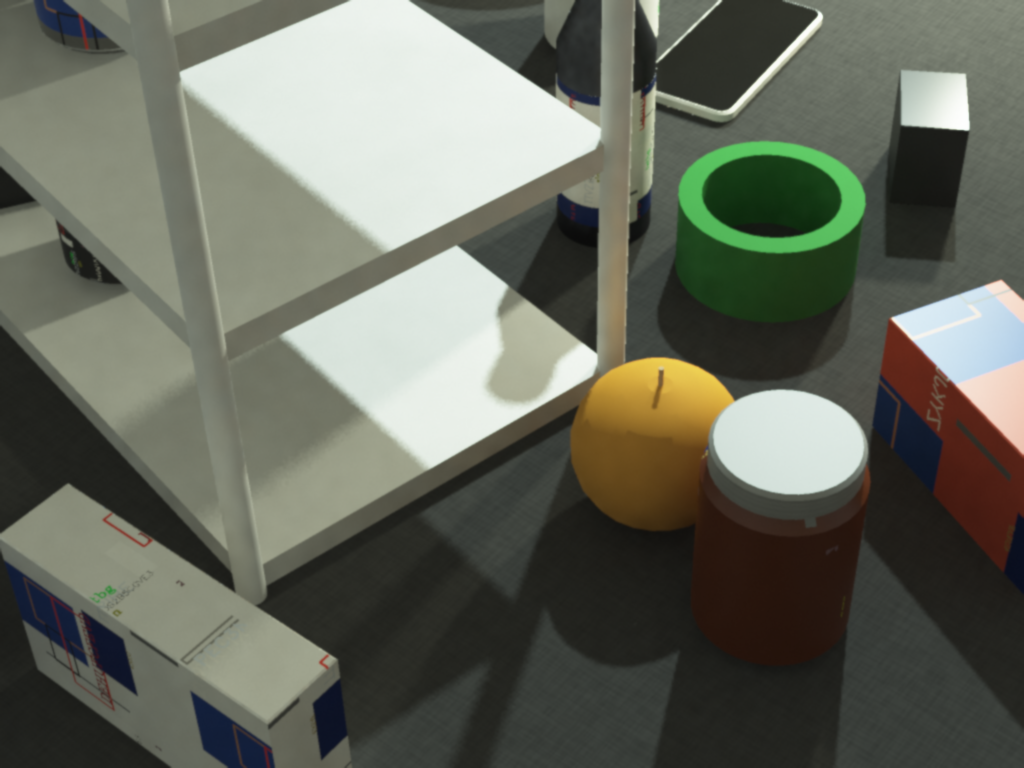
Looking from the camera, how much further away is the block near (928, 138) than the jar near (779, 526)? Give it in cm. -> About 27.9 cm.
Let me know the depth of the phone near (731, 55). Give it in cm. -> About 117.3 cm.
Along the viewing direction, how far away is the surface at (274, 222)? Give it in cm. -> About 80.9 cm.
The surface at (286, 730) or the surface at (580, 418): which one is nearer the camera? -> The surface at (286, 730).
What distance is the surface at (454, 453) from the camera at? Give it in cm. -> About 90.1 cm.
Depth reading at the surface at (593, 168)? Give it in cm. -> About 85.2 cm.
